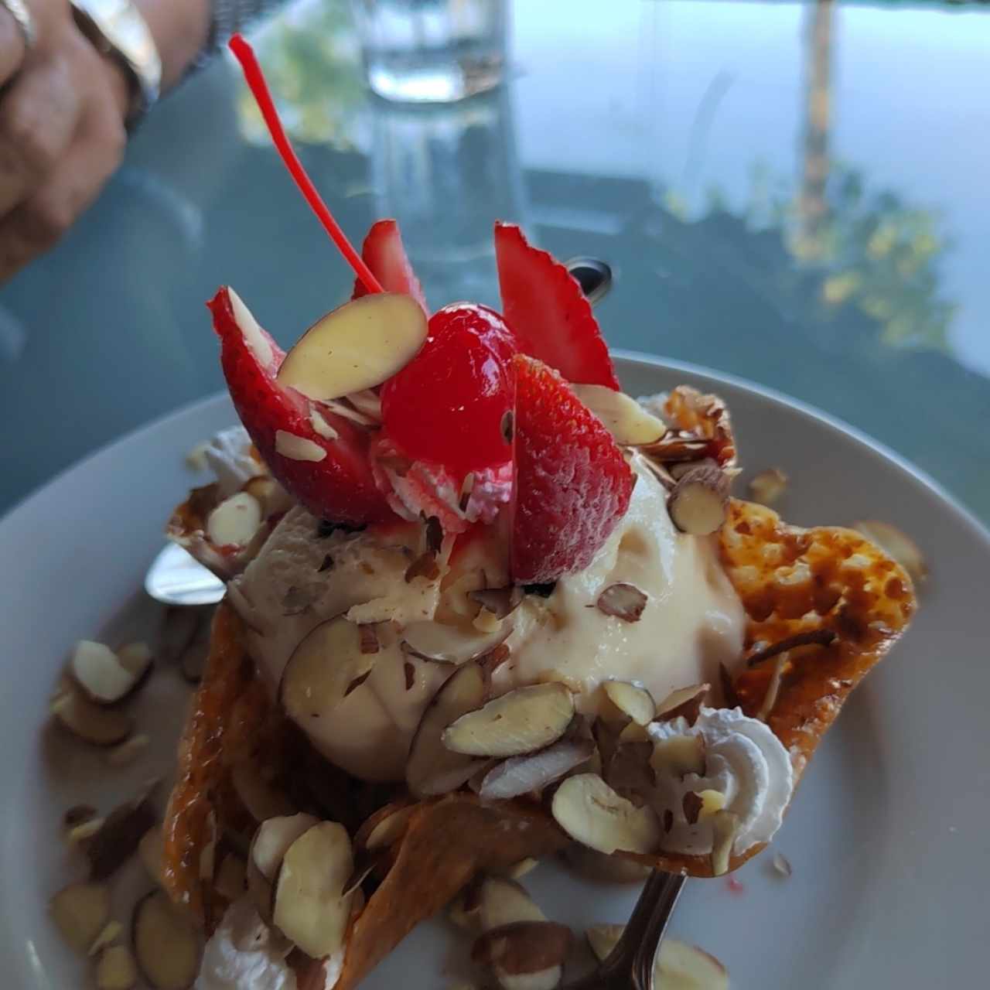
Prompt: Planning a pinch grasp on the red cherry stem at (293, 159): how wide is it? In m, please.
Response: 0.002 metres

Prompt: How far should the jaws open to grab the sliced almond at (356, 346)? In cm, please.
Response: 1.2 centimetres

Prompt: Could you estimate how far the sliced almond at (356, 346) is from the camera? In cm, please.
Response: 20.7 centimetres

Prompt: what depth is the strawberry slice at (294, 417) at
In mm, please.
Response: 211 millimetres

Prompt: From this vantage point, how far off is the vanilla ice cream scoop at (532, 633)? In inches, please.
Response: 8.7 inches

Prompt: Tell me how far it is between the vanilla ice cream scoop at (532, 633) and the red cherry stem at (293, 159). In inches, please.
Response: 2.9 inches

